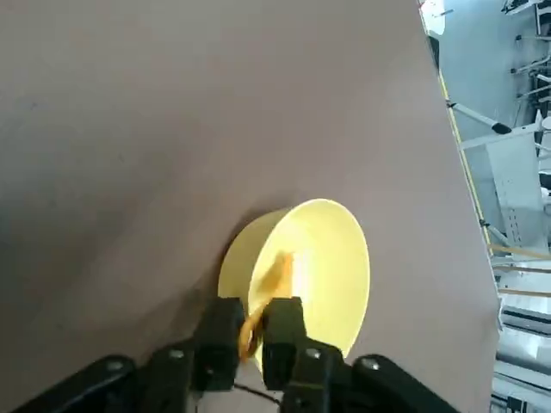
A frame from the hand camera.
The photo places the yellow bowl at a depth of 25.1 centimeters.
